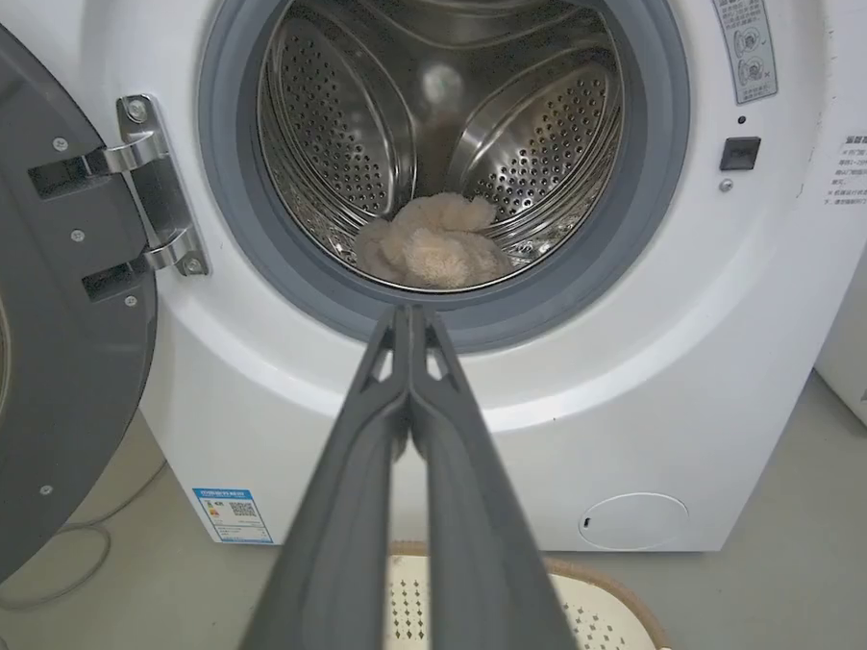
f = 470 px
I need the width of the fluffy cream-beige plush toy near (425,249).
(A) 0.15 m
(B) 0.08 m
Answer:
(A) 0.15 m
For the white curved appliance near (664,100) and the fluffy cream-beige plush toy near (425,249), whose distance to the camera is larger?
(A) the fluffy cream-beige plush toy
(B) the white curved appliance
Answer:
(A) the fluffy cream-beige plush toy
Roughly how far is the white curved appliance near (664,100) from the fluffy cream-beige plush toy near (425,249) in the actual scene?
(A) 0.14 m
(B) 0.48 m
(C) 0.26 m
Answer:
(C) 0.26 m
